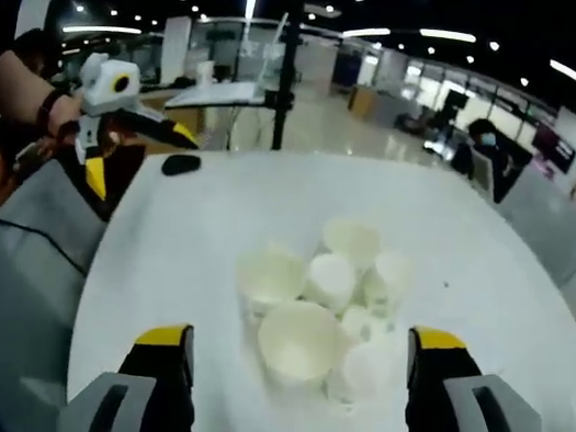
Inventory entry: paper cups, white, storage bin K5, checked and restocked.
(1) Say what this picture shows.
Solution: A cluster of pale cups sits on a white table between two gripper fingers, with a large indoor workspace behind.
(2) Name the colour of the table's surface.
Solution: White
(3) How far off is the point at 497,231 from whoever took this picture? (Unit: mm) Roughly is fine. Reply in plain English.
Solution: The depth of the point at 497,231 is 533 mm.
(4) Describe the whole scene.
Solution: Several whitish cups are grouped together on a white table, with black, grey and yellow gripper fingers at the lower edges of the view. At the upper left, an arm is beside a white device with black and yellow jaws. Behind the table is a large room with a shiny floor, ceiling lights, and a person wearing a face mask on the right.
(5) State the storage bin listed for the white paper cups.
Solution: The white paper cups are listed in storage bin K5.
(6) Can you tell me which is farther away, the point at 440,75 or the point at 140,284? Reply in plain English.
Solution: As for the point at 440,75 and the point at 140,284, the farther away is the point at 440,75.
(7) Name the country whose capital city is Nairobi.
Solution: Nairobi is the capital of Kenya.
